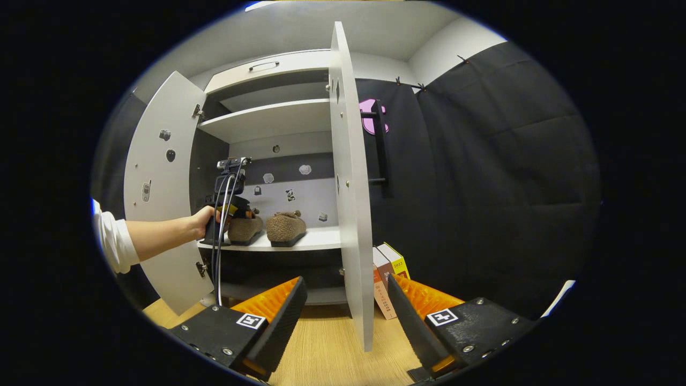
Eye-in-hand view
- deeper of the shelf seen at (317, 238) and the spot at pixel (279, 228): the shelf seen at (317, 238)
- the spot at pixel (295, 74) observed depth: 42 cm
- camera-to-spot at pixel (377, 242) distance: 83 cm
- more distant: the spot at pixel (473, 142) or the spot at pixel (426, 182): the spot at pixel (426, 182)
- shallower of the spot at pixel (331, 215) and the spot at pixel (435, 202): the spot at pixel (331, 215)
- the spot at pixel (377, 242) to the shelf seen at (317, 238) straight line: 44 cm
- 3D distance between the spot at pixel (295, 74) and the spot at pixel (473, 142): 80 cm
